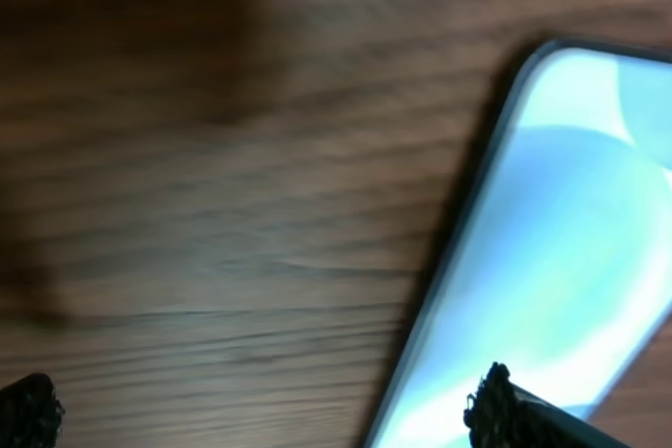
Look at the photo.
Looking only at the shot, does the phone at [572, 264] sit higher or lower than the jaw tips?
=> higher
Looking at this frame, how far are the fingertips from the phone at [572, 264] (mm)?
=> 82 millimetres
